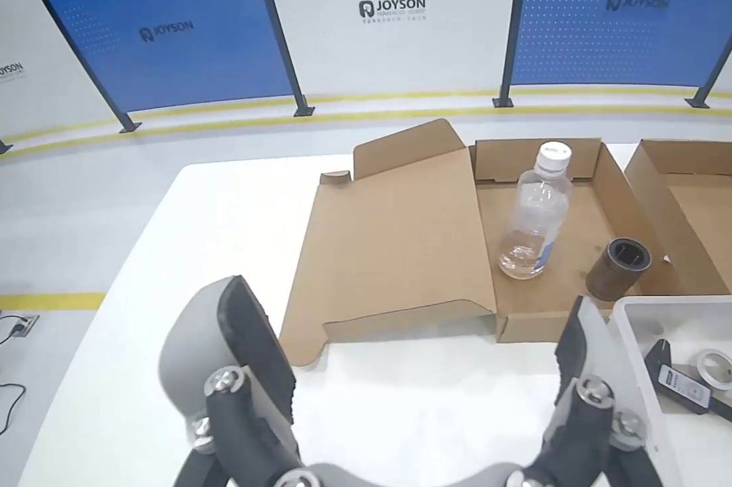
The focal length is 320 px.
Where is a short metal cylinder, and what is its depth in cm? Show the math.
Pixel: (625, 258)
Edge pixels: (600, 254), (633, 284)
Size in pixels = sqrt((633 - 600)^2 + (284 - 254)^2) = 45 px
True size: about 5.1 cm
Depth = focal length * true size / size in pixels = 320 * 5.1 / 45 = 36.3 cm
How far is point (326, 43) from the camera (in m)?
2.04
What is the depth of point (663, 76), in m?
2.11
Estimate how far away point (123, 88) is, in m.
2.24
